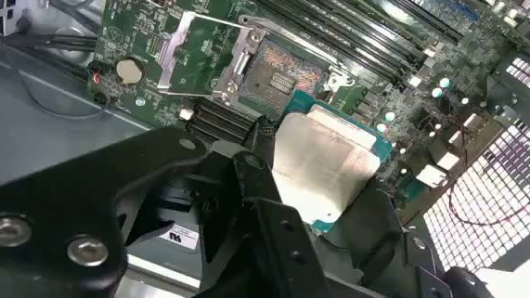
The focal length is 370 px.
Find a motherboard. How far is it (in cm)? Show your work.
Position in the image: (208, 48)
Endpoints: (88, 87), (485, 87)
Size in pixels = 485 - 88 = 397 px
True size ≈ 33.1 cm
Distance = focal length × true size / size in pixels = 370 × 33.1 / 397 = 30.8 cm
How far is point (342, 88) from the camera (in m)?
0.304
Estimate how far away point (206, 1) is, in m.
0.268
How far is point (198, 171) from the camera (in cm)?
10.3
